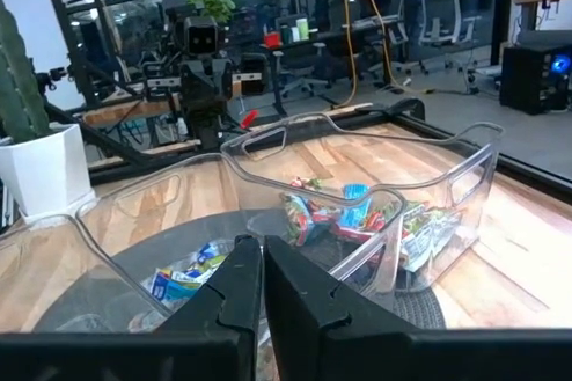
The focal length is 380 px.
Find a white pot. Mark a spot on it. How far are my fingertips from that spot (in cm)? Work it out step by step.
Where the fingertips would meet: at (268, 255), depth ≈ 10.9 cm
White pot: at (39, 166), depth ≈ 57.0 cm
Ahead = object depth - fingertip depth = 57.0 - 10.9 = 46.1 cm
Right of the fingertips ≈ -30.2 cm
Down from the fingertips ≈ -5.7 cm
Straight-line distance = sqrt(ahead^2 + right^2 + down^2) = sqrt(46.1^2 + (-30.2)^2 + (-5.7)^2) = 55.4 cm
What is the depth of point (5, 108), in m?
0.559
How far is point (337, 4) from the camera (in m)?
4.558
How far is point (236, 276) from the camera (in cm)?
7.8
